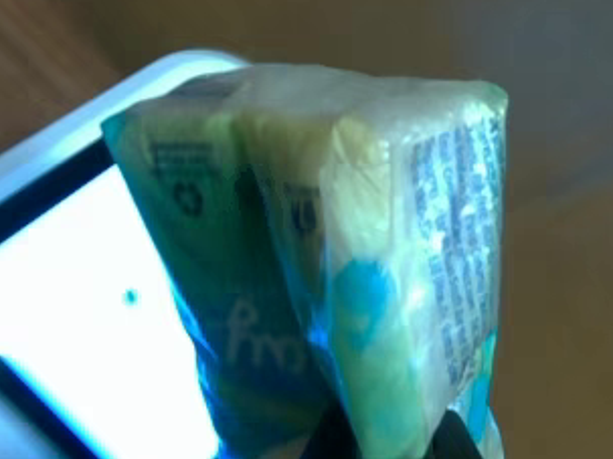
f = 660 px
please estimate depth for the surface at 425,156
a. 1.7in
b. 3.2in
b
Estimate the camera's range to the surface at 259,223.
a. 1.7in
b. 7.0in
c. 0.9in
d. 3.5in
d
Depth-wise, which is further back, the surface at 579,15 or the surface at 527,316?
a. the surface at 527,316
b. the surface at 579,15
a
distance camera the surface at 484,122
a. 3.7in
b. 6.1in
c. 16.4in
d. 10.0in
a
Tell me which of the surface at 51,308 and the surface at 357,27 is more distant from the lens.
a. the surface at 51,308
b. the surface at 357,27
b
